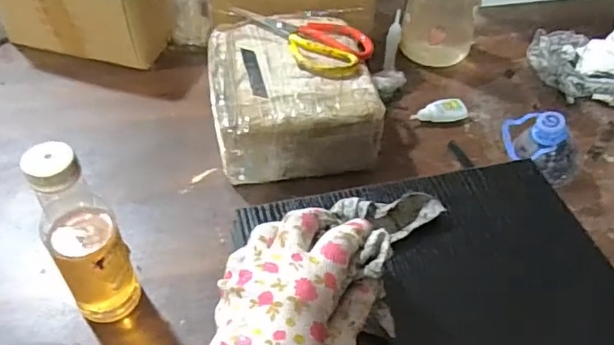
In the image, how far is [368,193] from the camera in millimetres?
415

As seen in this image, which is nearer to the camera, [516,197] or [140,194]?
[516,197]

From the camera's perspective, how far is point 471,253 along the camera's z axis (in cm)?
40.8

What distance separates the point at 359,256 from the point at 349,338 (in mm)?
49

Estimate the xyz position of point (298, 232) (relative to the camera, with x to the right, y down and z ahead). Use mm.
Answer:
(-5, 36, 315)

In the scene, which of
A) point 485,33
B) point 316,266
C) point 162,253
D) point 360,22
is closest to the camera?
point 316,266

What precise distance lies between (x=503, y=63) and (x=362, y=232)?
0.641 metres

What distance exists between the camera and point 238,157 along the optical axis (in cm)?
62.9

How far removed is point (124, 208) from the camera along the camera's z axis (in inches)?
25.26

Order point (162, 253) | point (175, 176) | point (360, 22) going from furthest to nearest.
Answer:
point (360, 22) > point (175, 176) > point (162, 253)

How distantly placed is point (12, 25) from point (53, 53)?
6.5 cm

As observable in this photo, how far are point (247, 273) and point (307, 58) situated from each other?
41.8cm

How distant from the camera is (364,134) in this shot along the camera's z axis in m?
0.638

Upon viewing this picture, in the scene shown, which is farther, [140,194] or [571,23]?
[571,23]

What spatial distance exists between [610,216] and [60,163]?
62.8 centimetres

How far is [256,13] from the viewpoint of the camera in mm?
744

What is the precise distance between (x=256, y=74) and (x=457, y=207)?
0.338 m

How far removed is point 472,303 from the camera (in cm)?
39.8

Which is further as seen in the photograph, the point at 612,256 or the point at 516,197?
the point at 612,256

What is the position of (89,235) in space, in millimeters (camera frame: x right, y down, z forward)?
(-192, 56, 465)

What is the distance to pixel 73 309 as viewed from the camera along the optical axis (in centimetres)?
54.3

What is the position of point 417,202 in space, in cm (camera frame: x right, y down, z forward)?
(8.3, 2.3, 39.8)

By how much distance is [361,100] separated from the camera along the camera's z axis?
25.26 inches
